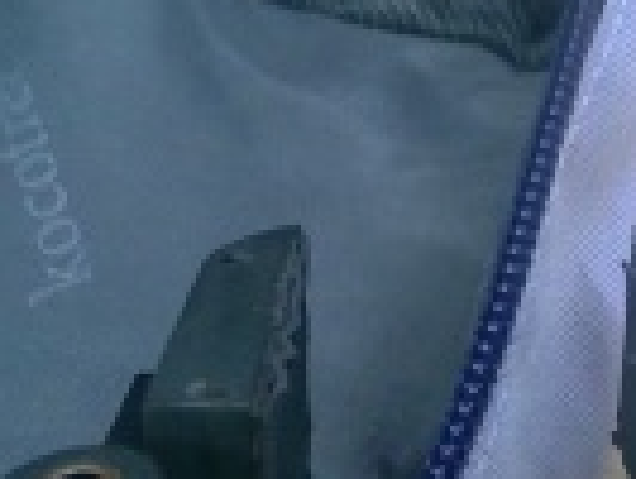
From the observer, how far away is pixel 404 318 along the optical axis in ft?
0.372

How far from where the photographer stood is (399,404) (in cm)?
9.8

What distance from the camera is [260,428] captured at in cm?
7.2

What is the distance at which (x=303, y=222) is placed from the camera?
13.1cm

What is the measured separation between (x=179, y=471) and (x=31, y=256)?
6.8 centimetres

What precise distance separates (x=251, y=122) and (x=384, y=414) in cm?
5.4

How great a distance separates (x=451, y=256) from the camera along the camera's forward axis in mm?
124

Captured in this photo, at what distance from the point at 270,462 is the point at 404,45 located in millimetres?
81

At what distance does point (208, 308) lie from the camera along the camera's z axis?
8.6cm

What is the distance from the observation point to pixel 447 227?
0.412 ft

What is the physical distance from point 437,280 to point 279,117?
0.033 metres

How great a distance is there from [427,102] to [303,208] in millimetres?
22

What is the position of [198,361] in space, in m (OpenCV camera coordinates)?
(-0.009, 0.009, 0.079)

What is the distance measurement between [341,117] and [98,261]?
36mm

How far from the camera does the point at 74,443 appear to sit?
104mm

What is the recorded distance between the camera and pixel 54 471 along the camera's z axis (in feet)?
0.235

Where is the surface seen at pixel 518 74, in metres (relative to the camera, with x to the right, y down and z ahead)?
(0.027, -0.022, 0.136)

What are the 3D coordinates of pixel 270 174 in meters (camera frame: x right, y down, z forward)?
(-0.006, -0.008, 0.135)
